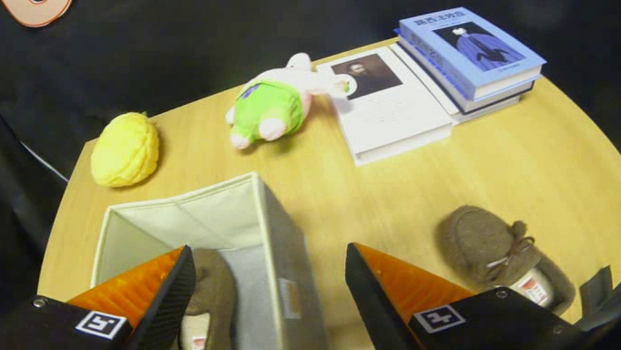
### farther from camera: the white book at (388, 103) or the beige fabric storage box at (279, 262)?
the white book

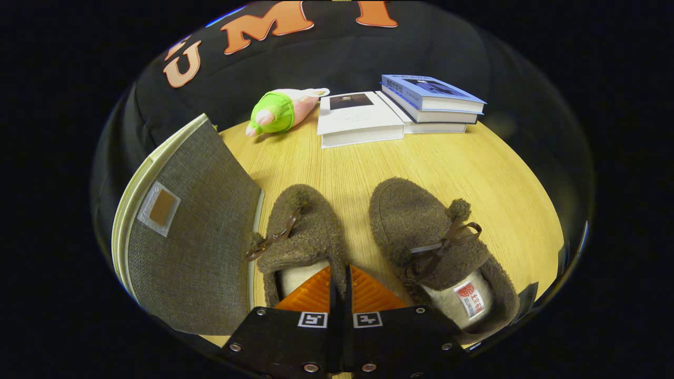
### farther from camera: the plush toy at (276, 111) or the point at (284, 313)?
the plush toy at (276, 111)

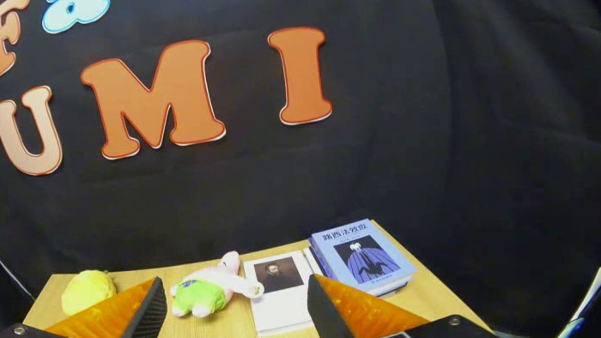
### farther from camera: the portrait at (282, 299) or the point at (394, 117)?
the point at (394, 117)

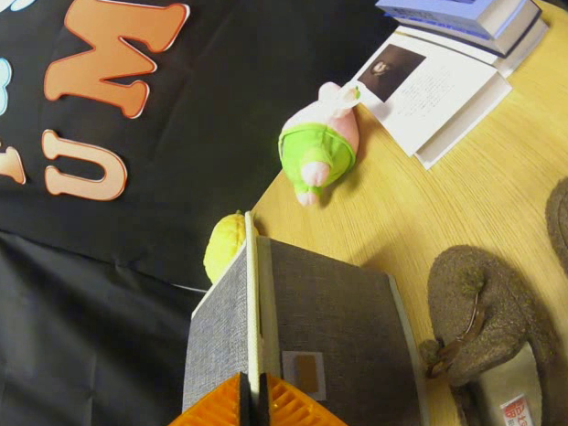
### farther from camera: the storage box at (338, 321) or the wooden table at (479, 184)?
the wooden table

